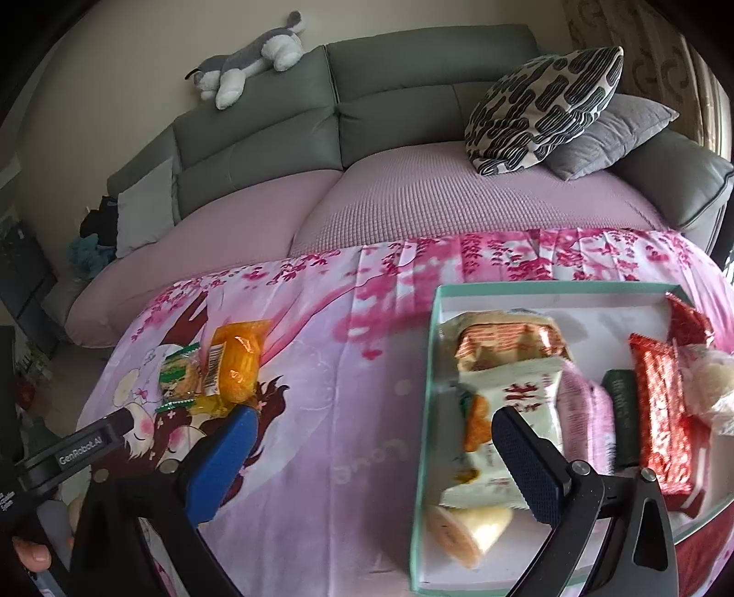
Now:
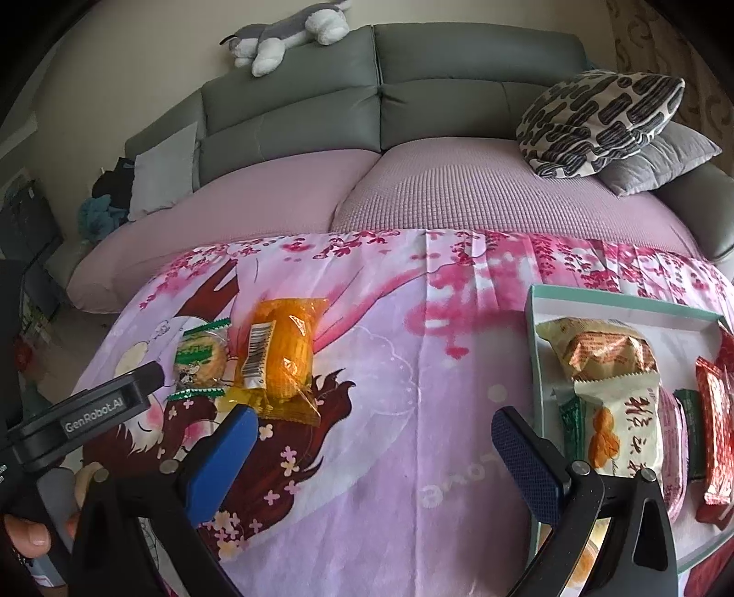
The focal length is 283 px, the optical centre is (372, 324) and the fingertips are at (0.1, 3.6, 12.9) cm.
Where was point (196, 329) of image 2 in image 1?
[175, 353]
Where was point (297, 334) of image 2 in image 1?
[243, 351]
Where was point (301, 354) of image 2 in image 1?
[246, 366]
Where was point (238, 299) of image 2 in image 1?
[207, 326]
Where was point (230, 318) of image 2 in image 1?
[200, 342]
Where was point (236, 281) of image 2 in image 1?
[205, 311]
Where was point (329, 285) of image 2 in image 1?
[276, 307]
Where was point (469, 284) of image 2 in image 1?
[392, 292]
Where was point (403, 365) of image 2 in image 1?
[326, 369]
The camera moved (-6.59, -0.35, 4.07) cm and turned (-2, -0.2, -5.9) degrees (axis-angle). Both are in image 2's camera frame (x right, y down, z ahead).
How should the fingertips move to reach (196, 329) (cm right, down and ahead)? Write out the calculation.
Same point in image 1: (175, 353)
Lens distortion: too large to triangulate
Estimated depth ≈ 24.3 cm
Right of the camera ≈ -17.5 cm
Down from the camera ≈ 0.5 cm
Offset = (right, down, depth) − fingertips = (-17.5, 0.5, 24.3) − (0.1, 3.6, 12.9) = (-17.6, -3.1, 11.4) cm
Would the fingertips close on that exact spot? no
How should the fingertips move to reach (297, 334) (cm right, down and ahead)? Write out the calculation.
Same point in image 1: (243, 351)
Lens distortion: too large to triangulate
Estimated depth ≈ 20.4 cm
Right of the camera = (x − centre x) × depth ÷ focal length = (297 − 372) × 20.4 ÷ 283 = -5.4 cm
Down from the camera = (y − centre y) × depth ÷ focal length = (334 − 324) × 20.4 ÷ 283 = 0.7 cm
Offset = (right, down, depth) − fingertips = (-5.4, 0.7, 20.4) − (0.1, 3.6, 12.9) = (-5.5, -2.9, 7.5) cm
Would the fingertips close on that exact spot? no
